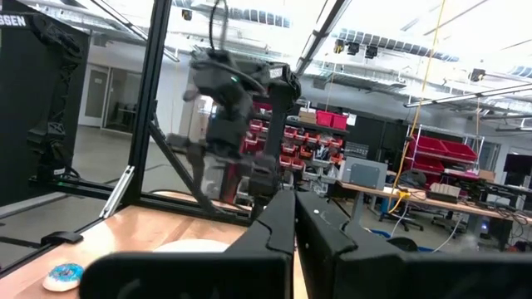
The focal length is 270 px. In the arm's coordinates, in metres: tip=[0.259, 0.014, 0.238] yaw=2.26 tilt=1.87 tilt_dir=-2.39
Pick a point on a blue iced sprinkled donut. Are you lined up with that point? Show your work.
Blue iced sprinkled donut: pixel (67, 273)
Spot straight below the gripper: below the picture
Gap right in the picture ~ -0.265 m
Gap up in the picture ~ 0.271 m
Picture right, in the arm's axes = (cos(yaw), sin(yaw)) = (cos(2.26), sin(2.26)) = (-0.636, 0.772)
Picture up, in the arm's axes = (-sin(yaw), cos(yaw)) = (-0.772, -0.636)
Move = gap right * picture right + gap up * picture up = -0.265 * (-0.636, 0.772) + 0.271 * (-0.772, -0.636) = (-0.041, -0.377) m
Target = tip + move = (0.259, 0.014) + (-0.041, -0.377) = (0.218, -0.363) m
Length of the move = sqrt((-0.041)**2 + (-0.377)**2) = 0.379 m
Lined up (within 0.02 m)? 0.379 >= 0.02, so no
